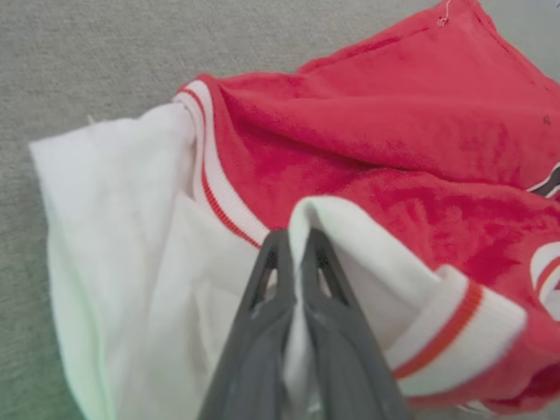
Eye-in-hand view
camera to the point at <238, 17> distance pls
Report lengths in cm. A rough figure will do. Around 20 cm.
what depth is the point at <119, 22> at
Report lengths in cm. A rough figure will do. Its depth is about 17 cm.
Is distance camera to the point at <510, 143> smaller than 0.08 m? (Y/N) N
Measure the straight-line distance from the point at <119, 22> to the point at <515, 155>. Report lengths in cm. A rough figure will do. About 18 cm, straight-line.
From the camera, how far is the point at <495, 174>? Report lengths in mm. Roughly 189 mm from the viewpoint.
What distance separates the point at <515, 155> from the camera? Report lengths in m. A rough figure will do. 0.19 m.
